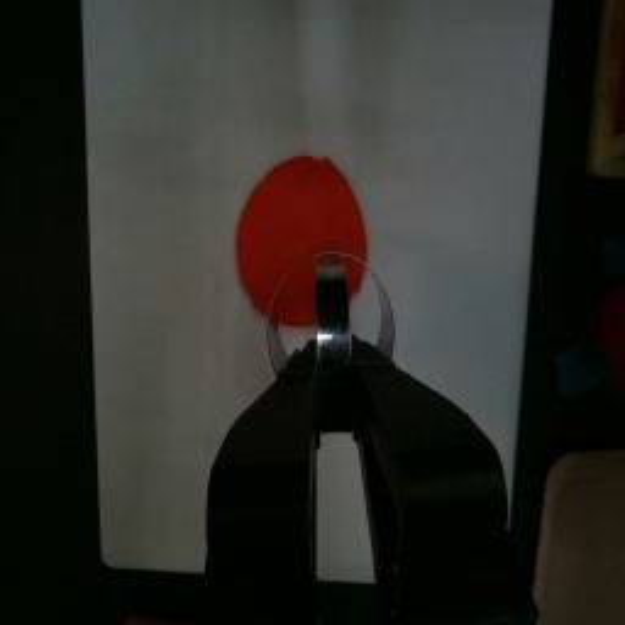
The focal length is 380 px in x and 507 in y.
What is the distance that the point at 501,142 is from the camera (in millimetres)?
224

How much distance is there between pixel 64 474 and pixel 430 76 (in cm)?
30.5

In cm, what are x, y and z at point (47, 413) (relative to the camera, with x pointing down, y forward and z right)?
(5.1, 25.4, -17.8)

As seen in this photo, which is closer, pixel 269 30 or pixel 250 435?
pixel 250 435

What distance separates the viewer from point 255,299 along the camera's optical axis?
241 mm

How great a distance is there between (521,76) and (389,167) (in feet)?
0.28

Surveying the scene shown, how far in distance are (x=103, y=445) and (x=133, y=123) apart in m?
0.16

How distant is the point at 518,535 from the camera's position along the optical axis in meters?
0.26

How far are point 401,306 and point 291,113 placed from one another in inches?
4.32

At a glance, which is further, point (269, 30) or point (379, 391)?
point (269, 30)

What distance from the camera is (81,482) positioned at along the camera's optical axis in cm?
26.0

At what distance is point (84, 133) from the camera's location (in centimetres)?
23.0

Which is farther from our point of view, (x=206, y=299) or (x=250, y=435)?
(x=206, y=299)

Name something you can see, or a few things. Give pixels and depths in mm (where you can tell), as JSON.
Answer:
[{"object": "cutter", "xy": [333, 308]}, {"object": "dough", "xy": [291, 216], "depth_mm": 234}]

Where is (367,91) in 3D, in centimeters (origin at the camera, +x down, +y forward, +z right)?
(-9.7, 22.3, 3.2)

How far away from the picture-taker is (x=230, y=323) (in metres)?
0.24

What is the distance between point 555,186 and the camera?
22.8 centimetres

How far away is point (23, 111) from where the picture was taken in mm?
229
